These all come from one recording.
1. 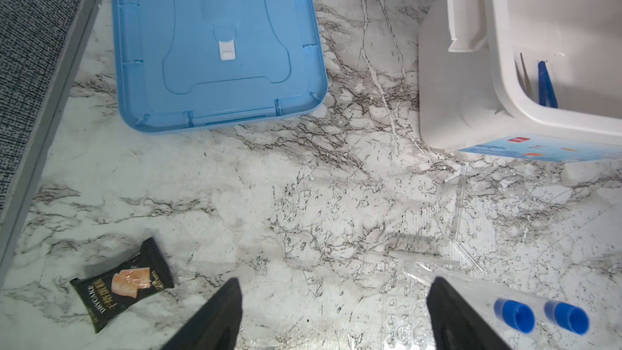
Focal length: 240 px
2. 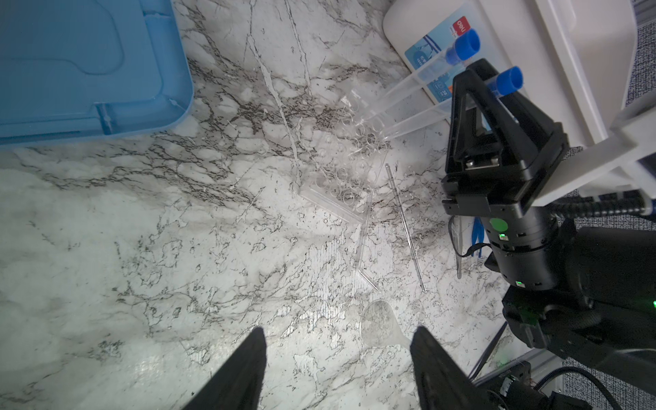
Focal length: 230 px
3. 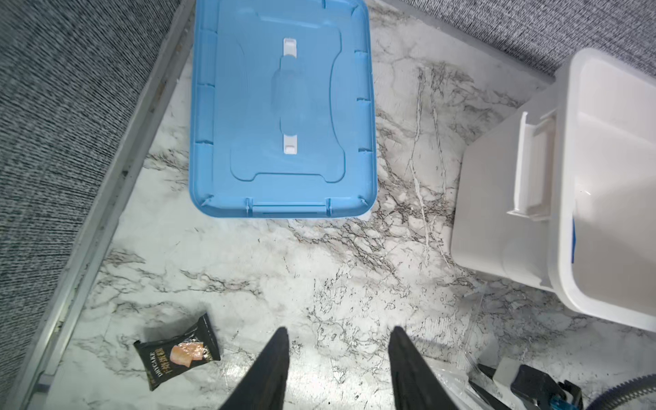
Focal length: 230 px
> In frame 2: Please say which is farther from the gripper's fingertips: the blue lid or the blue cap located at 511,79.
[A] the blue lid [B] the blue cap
[A]
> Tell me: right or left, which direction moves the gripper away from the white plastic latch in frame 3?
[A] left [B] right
[B]
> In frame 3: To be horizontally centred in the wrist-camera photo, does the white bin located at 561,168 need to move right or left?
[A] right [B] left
[B]
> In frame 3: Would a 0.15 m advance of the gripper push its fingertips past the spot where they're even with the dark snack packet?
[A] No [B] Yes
[B]
